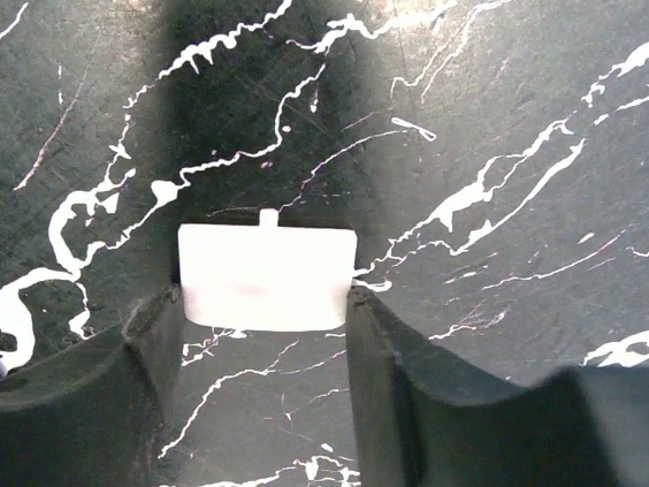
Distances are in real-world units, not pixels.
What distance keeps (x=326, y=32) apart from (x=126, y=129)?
0.175 ft

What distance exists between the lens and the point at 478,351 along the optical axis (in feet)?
0.566

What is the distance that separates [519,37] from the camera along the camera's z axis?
0.114 meters

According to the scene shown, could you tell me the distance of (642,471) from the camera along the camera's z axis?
0.031 metres

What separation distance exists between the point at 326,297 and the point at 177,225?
0.154 feet

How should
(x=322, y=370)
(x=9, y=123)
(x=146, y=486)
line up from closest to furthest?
(x=146, y=486), (x=9, y=123), (x=322, y=370)

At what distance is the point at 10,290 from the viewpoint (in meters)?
0.144

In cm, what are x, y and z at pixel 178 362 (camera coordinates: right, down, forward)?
(-3.6, 2.9, 12.0)

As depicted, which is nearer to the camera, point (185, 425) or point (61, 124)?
point (61, 124)

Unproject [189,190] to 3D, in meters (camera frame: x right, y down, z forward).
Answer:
(-0.036, -0.014, 0.130)

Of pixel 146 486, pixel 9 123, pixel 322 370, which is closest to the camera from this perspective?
pixel 146 486

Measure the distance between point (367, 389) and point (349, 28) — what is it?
7.7cm

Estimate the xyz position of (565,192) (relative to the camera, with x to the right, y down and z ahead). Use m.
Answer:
(0.065, -0.014, 0.139)

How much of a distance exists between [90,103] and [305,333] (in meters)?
0.093

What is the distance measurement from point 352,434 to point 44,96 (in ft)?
0.514

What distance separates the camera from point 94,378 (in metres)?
0.076

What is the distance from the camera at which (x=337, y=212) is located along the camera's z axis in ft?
0.450

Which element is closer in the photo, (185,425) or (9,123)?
(9,123)

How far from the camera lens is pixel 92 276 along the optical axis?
14.3cm

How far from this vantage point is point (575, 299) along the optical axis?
0.162m

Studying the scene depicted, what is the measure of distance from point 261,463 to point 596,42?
0.601 ft

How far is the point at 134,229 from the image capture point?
0.135m

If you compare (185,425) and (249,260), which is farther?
(185,425)
